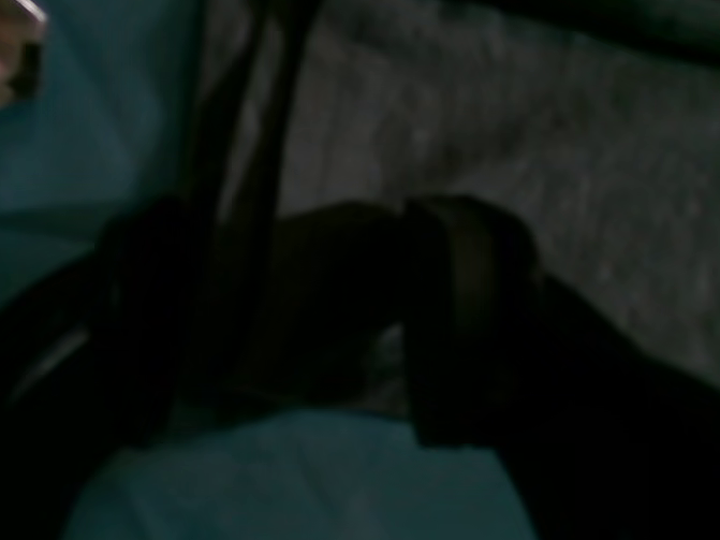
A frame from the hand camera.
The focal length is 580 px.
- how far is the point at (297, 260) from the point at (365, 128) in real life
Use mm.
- About 29 millimeters
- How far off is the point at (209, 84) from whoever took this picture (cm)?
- About 10.5 centimeters
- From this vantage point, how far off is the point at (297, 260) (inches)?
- About 4.2 inches
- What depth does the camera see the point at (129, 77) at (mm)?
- About 102 millimeters
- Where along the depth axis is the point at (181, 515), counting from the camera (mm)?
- About 113 millimeters
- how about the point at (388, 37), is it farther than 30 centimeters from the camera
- No
